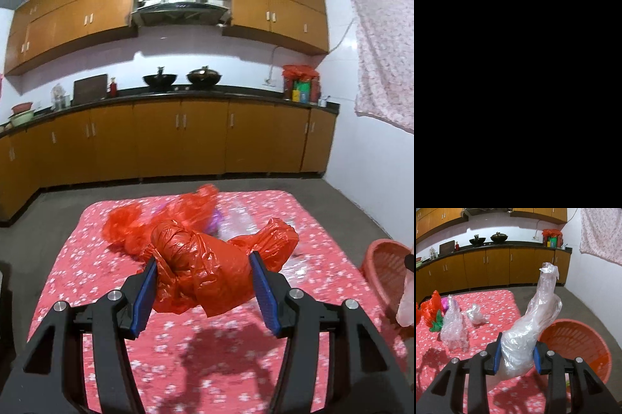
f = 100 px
At what distance from the camera does the white wall seen at [596, 296] appear, in mm? Digits only.
=> 1080
Report the depth value at the green bag seen at [436, 323]. Use mm. Digits only.
=> 219
How far is the green bag seen at [436, 323] from the white wall seen at [596, 296], in mm? Digits only.
=> 1663
Camera distance of pixel [519, 381], in mm? Digits only.
=> 164
Camera-to-pixel [543, 292] range, in mm? Digits only.
=> 99
Give the depth of pixel [466, 274] relative to the camera. Use mm. Digits only.
=> 1383
Relative to pixel [503, 355], how far back does pixel [539, 242] sit, in mm? Digits only.
=> 1624
